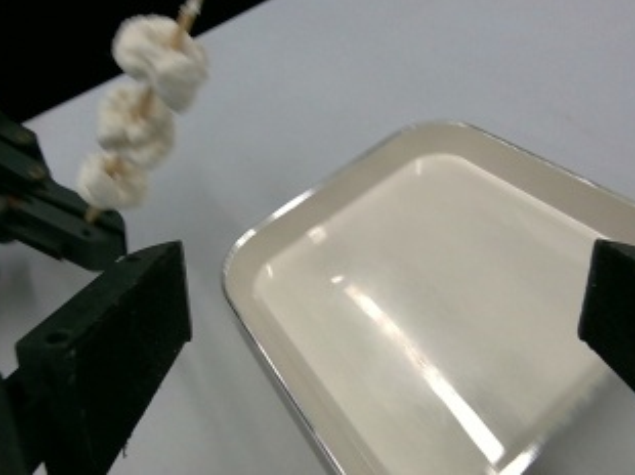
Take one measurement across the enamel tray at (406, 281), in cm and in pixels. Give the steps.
Real span ≈ 15.1 cm
Edge pixels: (294, 410), (617, 197)
Span in the image = sqrt((617 - 294)^2 + (410 - 197)^2) = 387 px
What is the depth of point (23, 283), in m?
0.270
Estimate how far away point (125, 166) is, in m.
0.142
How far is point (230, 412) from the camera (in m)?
0.179
